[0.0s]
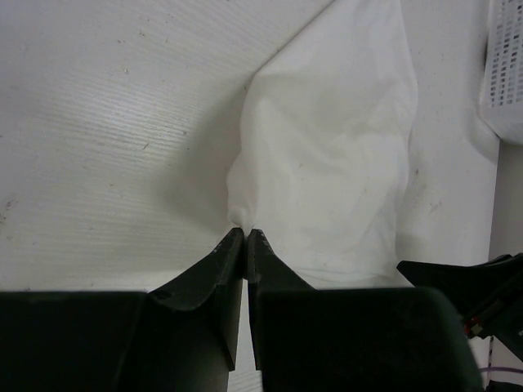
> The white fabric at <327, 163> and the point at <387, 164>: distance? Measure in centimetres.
11.3 cm
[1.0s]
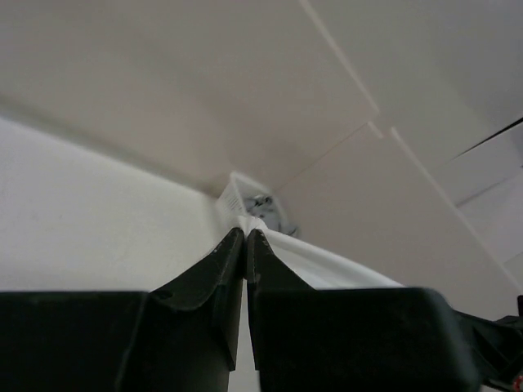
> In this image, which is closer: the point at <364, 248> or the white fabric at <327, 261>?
the white fabric at <327, 261>
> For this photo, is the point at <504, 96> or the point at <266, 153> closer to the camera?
the point at <266, 153>
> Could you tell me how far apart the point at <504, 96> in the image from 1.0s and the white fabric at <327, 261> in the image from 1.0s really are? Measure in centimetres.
136.5 cm
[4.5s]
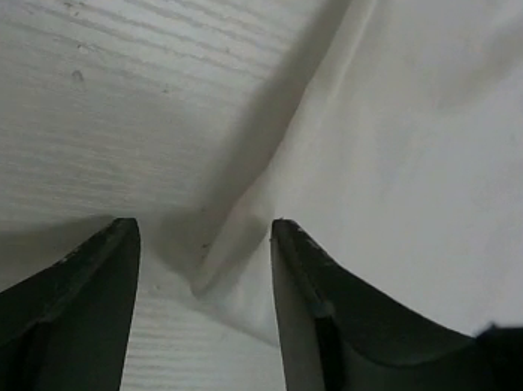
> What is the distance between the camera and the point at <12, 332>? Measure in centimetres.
7.7 cm
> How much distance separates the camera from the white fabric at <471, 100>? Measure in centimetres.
22.0 cm
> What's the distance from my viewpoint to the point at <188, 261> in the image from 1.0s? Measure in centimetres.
75.9 cm
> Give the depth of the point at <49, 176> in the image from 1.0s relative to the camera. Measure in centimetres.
60.0 cm
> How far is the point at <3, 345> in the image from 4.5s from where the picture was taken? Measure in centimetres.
7.0 cm
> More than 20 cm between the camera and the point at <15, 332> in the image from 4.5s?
no
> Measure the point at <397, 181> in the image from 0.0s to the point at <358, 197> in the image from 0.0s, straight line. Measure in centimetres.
9.4 cm
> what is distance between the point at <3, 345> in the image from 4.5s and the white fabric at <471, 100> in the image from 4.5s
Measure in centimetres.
19.4 cm
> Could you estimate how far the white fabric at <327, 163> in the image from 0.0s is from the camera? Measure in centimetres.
29.5 cm
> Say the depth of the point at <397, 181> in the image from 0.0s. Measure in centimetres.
38.9 cm
